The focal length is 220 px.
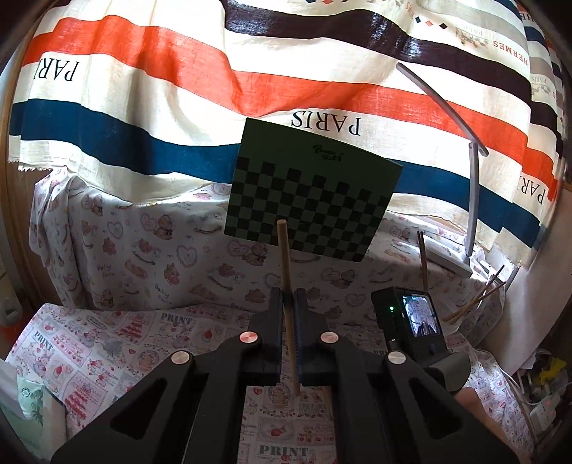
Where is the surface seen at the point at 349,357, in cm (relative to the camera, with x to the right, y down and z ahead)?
(2.2, 4.1, 6.5)

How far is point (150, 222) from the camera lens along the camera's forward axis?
258 millimetres

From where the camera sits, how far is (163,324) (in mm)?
278

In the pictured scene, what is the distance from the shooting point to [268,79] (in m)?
0.223

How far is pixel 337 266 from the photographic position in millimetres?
296

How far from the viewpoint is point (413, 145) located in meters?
0.325

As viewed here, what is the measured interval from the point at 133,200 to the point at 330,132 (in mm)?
319

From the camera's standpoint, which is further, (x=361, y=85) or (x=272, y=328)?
(x=361, y=85)

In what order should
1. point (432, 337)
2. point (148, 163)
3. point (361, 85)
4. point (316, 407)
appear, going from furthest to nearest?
1. point (361, 85)
2. point (148, 163)
3. point (316, 407)
4. point (432, 337)

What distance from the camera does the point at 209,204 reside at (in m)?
0.294

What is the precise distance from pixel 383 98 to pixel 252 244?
34.0cm

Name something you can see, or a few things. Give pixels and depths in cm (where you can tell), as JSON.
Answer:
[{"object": "green checkerboard card", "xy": [311, 192], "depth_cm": 22.3}, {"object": "single wooden chopstick", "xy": [286, 264]}, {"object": "striped cloth backdrop", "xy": [179, 71], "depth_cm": 17.9}]

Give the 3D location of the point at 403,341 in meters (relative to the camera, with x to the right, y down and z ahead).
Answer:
(0.096, 0.083, 0.145)

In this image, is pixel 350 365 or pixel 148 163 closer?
pixel 350 365

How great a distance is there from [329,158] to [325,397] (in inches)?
11.22

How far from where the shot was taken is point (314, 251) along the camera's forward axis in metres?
0.260

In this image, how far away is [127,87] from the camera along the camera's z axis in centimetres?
18.0

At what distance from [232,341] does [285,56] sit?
292mm
